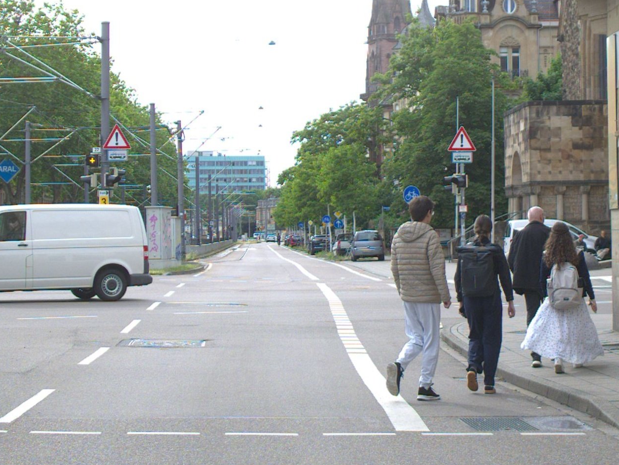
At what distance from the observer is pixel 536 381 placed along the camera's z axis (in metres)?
16.9

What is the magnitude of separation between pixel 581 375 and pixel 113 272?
1817 centimetres

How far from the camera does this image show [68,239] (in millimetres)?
33462

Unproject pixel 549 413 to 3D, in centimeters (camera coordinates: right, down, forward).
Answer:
(197, 147, 1389)

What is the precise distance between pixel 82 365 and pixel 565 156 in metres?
55.5

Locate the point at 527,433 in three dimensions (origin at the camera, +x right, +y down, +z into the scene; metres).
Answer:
(1.61, 1.47, 12.47)

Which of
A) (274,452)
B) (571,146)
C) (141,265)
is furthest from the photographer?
(571,146)

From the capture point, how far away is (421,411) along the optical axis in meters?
14.0

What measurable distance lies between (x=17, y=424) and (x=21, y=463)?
7.35 feet

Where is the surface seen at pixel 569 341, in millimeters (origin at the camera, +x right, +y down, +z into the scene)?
(2616, 1086, 17034)

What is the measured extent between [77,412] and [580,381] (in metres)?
5.07

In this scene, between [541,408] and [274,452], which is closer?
[274,452]

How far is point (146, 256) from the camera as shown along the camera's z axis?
112 feet

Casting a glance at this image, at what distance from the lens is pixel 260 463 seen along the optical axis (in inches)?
423

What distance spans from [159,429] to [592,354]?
241 inches

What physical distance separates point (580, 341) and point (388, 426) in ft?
15.6

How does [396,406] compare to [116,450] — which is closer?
[116,450]

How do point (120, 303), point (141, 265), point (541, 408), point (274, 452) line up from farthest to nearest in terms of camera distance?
1. point (141, 265)
2. point (120, 303)
3. point (541, 408)
4. point (274, 452)

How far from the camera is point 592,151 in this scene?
72.2m

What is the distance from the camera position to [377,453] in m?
11.3

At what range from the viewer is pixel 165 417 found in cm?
1339

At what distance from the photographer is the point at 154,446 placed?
11.6m

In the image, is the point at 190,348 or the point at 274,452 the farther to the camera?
the point at 190,348
